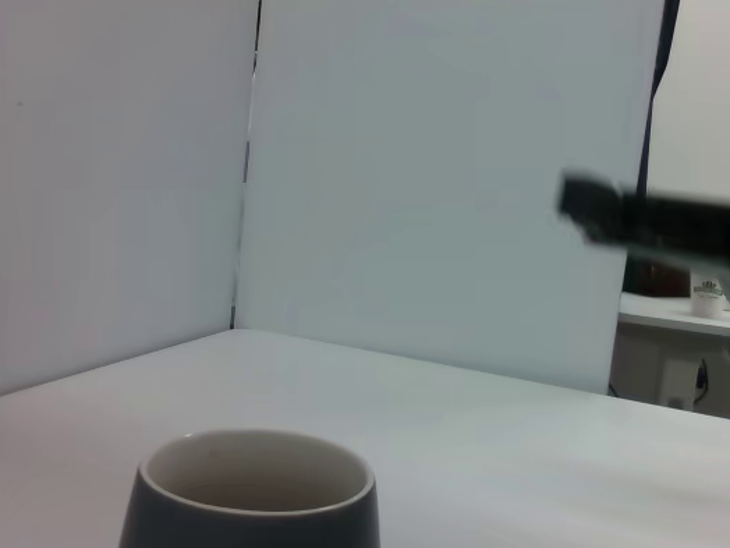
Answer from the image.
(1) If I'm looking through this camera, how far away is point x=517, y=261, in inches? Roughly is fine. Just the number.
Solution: 35
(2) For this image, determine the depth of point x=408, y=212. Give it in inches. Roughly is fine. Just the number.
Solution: 36
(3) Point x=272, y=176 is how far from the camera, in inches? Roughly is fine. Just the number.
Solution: 38
